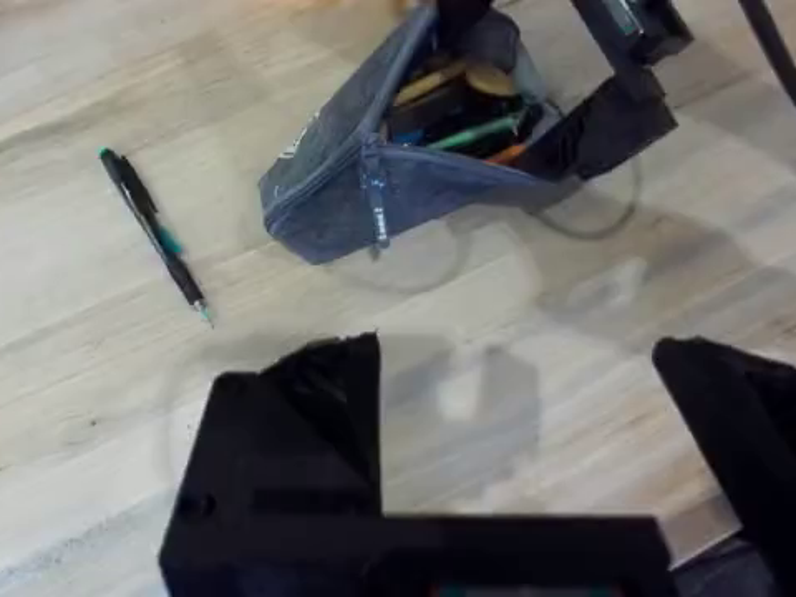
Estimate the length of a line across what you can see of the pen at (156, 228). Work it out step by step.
Actual size ≈ 13.7 cm
Opposite edges: (107, 150), (210, 315)
Size in pixels = √((210 - 107)² + (315 - 150)²) = 195 px
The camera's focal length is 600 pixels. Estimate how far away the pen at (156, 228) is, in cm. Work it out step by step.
Depth = focal length · actual size / size in pixels = 600 · 13.7 / 195 = 42.2 cm
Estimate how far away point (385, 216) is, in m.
0.422
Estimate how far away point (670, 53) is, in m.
0.326
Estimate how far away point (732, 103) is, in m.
0.500
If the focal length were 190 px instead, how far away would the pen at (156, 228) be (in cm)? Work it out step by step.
Depth = focal length · actual size / size in pixels = 190 · 13.7 / 195 = 13.3 cm
